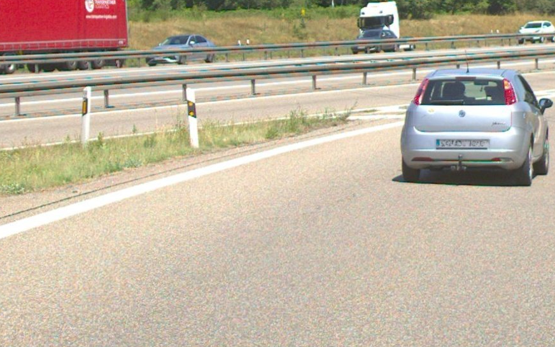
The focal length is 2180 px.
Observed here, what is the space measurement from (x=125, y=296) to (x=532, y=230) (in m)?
7.73

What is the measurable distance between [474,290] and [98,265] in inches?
122

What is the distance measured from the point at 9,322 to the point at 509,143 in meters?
13.8

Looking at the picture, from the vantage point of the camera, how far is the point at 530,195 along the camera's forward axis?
86.9ft

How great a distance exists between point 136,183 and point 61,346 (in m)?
15.2

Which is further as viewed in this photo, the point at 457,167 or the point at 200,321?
the point at 457,167

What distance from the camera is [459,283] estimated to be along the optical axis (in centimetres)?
1645

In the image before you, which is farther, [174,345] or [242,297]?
[242,297]

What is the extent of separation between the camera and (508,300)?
15.3m

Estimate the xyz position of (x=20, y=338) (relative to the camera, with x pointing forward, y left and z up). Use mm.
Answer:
(12671, 1483, -942)

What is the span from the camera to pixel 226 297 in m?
15.1

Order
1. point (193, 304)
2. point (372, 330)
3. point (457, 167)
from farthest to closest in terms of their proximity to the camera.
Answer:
point (457, 167) > point (193, 304) > point (372, 330)

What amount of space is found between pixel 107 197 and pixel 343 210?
8.86ft

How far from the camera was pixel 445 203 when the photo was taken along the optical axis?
25.0 metres

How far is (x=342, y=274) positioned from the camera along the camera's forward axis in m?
17.0

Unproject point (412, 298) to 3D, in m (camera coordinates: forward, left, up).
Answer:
(15.37, -0.95, -0.87)

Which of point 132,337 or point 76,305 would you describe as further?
point 76,305

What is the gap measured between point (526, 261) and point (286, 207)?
234 inches

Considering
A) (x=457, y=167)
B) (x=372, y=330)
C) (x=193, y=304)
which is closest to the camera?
(x=372, y=330)

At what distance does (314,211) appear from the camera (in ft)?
77.1

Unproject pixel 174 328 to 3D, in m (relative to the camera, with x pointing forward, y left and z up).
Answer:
(13.26, 0.63, -0.93)

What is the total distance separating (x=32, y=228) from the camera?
20.3 m

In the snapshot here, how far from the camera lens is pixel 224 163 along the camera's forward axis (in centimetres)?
3159
